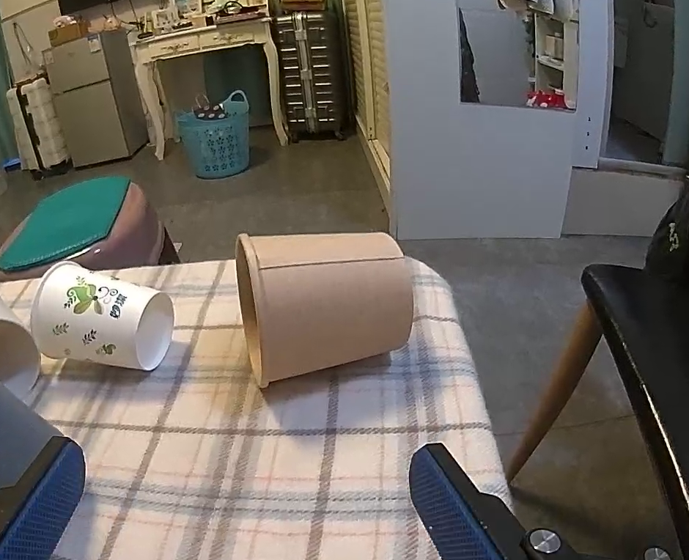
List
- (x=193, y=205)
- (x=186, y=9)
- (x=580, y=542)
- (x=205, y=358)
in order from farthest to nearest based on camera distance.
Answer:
(x=186, y=9) → (x=193, y=205) → (x=580, y=542) → (x=205, y=358)

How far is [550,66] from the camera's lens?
1.171 metres

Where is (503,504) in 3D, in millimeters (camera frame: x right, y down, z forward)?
(37, 47, 87)

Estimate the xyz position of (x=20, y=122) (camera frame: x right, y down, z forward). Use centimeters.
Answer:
(-196.0, -106.5, 219.2)

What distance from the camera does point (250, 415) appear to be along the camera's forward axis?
0.249 meters

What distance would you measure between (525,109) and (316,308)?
49.74 inches

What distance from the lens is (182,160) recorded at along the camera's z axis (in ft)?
7.533

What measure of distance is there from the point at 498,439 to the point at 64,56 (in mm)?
2743

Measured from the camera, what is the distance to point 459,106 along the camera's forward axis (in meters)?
1.222

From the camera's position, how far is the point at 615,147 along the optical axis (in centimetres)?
134.0

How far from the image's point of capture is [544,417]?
1.945ft

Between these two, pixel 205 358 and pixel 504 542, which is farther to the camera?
pixel 205 358

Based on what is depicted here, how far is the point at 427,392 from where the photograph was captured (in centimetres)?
26.1

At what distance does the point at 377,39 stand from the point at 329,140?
0.984 m

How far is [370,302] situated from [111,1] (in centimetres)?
292.9

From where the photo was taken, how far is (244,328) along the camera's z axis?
299 millimetres

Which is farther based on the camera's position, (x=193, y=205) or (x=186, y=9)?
(x=186, y=9)

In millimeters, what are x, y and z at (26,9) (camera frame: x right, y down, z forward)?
(-1984, -1935, 2087)

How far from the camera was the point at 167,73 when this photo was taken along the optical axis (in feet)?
7.690

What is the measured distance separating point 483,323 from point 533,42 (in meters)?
0.839

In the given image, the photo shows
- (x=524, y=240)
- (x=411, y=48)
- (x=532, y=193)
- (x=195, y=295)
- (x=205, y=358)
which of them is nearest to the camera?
(x=205, y=358)

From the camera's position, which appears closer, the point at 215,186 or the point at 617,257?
the point at 617,257

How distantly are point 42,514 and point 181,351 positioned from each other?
23.0cm
